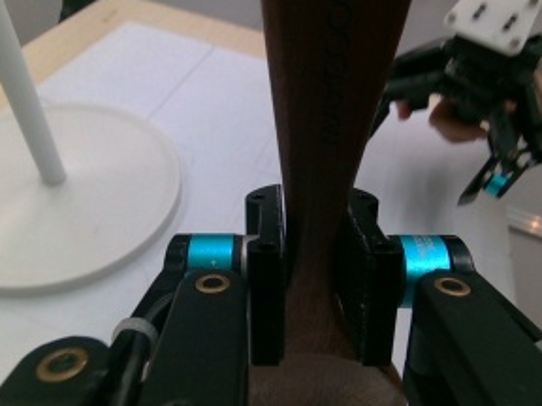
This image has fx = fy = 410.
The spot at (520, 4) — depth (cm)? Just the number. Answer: 27.9
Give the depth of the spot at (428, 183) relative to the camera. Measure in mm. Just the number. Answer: 417
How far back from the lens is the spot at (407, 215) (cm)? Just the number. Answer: 38.6
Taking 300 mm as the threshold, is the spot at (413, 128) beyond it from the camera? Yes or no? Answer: Yes.
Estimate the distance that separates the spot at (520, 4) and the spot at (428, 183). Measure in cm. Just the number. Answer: 18.1
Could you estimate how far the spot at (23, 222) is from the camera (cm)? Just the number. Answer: 30.9
